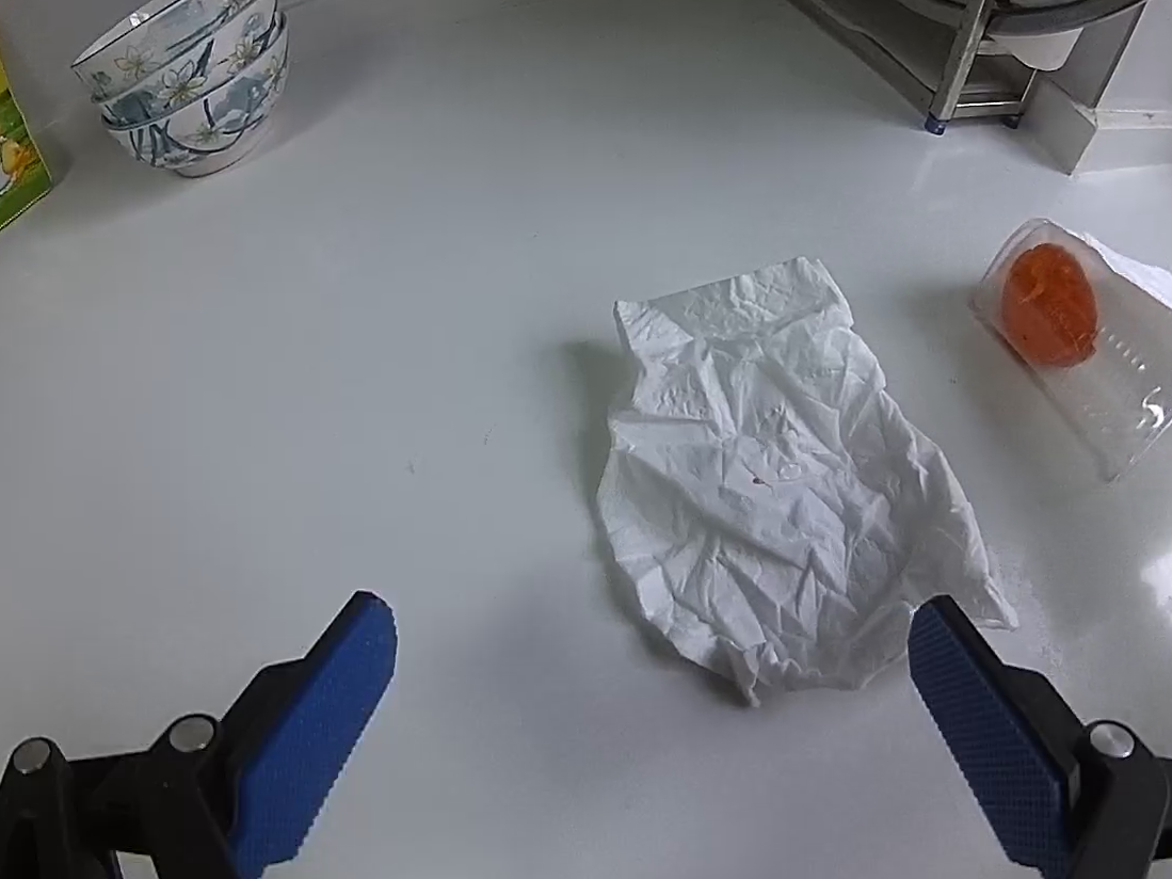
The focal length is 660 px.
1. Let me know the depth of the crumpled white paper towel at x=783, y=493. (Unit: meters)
Approx. 0.194m.
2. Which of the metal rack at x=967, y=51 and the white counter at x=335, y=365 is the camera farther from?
The metal rack.
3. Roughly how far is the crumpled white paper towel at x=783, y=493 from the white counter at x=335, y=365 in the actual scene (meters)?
Approx. 0.168m.
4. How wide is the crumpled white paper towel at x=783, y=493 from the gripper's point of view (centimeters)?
Approx. 10.3cm.
